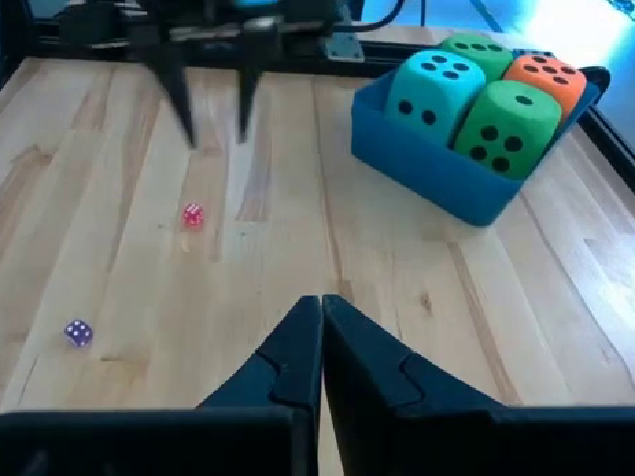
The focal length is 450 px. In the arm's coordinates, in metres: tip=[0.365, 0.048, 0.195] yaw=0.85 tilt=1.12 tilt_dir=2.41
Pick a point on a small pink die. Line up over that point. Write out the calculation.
Small pink die: pixel (191, 217)
Where the gripper would land: below the picture
Error right in the picture ≈ -0.092 m
Error up in the picture ≈ 0.233 m
Picture right, in the arm's axes = (cos(yaw), sin(yaw)) = (cos(0.85), sin(0.85)) = (0.660, 0.751)
Picture up, in the arm's axes = (-sin(yaw), cos(yaw)) = (-0.751, 0.660)
Move = error right * picture right + error up * picture up = -0.092 * (0.660, 0.751) + 0.233 * (-0.751, 0.660) = (-0.236, 0.085) m
Goal = tip + move = (0.365, 0.048) + (-0.236, 0.085) = (0.129, 0.133) m
Length of the move = sqrt((-0.236)^2 + 0.085^2) = 0.251 m
Lined up already (within 0.02 m)? 0.251 >= 0.02, so no
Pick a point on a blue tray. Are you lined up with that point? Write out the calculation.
Blue tray: pixel (423, 174)
Where the gripper would land: below the picture
Error right in the picture ≈ 0.127 m
Error up in the picture ≈ 0.293 m
Picture right, in the arm's axes = (cos(yaw), sin(yaw)) = (cos(0.85), sin(0.85)) = (0.660, 0.751)
Picture up, in the arm's axes = (-sin(yaw), cos(yaw)) = (-0.751, 0.660)
Move = error right * picture right + error up * picture up = 0.127 * (0.660, 0.751) + 0.293 * (-0.751, 0.660) = (-0.136, 0.289) m
Goal = tip + move = (0.365, 0.048) + (-0.136, 0.289) = (0.229, 0.337) m
Length of the move = sqrt((-0.136)^2 + 0.289^2) = 0.319 m
Lined up (within 0.02 m)? 0.319 >= 0.02, so no
